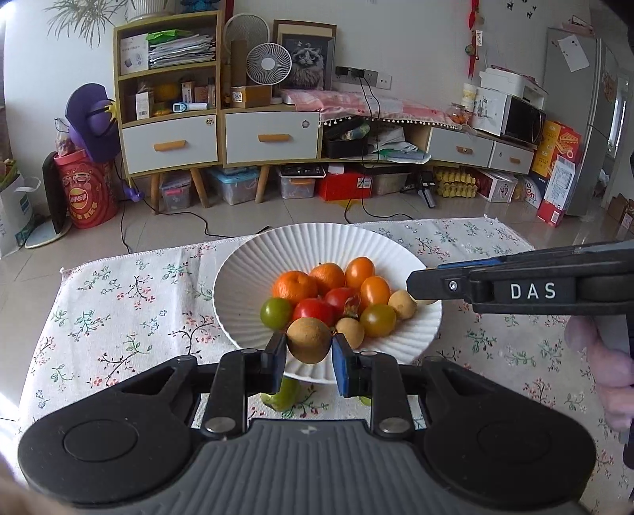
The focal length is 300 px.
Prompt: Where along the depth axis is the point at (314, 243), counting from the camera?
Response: roughly 33.5 centimetres

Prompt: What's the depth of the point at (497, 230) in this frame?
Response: roughly 47.2 centimetres

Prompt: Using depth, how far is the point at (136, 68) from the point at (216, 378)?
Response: roughly 113.5 centimetres

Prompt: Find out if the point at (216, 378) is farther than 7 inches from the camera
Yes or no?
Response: no

